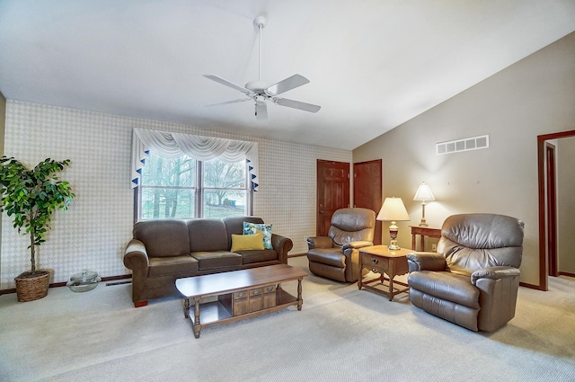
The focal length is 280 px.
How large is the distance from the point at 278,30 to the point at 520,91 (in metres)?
3.71

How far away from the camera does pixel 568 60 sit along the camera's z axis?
3.68 m

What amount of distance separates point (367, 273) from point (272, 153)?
114 inches

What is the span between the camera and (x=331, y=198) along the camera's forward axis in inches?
254

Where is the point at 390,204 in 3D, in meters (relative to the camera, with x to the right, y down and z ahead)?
(1.44, 0.19, 3.89)

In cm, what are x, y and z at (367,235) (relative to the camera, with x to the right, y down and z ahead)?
(128, 71, 441)

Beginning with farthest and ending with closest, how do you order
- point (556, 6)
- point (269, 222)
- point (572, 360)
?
point (269, 222)
point (556, 6)
point (572, 360)

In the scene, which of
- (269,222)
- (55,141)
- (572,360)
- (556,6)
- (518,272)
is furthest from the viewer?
(269,222)

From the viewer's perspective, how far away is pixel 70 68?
313cm

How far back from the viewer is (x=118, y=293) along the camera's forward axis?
3.61 m

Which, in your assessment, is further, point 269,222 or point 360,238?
point 269,222

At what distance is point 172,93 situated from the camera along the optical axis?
3.79 metres

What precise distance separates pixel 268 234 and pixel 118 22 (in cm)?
324

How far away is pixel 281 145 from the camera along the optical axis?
19.0ft

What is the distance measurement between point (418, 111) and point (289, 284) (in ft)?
12.9

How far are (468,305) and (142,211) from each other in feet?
14.5

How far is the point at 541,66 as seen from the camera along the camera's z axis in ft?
12.8

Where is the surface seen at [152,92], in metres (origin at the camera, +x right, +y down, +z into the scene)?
(-1.80, -1.32, 3.70)

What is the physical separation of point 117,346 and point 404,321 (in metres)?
2.68

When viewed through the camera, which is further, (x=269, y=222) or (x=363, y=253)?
(x=269, y=222)

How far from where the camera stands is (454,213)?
4.74m

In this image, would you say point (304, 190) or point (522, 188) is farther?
point (304, 190)

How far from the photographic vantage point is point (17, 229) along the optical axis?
364 cm
